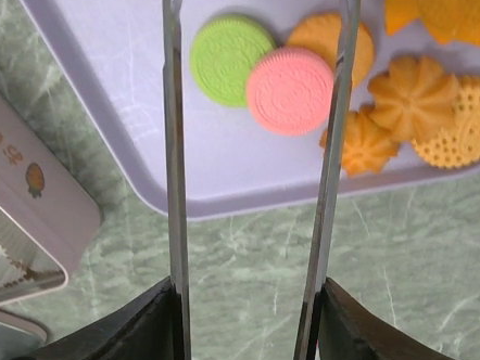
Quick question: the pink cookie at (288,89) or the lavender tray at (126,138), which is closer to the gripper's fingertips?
the pink cookie
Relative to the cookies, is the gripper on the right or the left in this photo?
left
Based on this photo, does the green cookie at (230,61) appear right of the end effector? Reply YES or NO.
NO
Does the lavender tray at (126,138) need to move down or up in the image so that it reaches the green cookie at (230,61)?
up
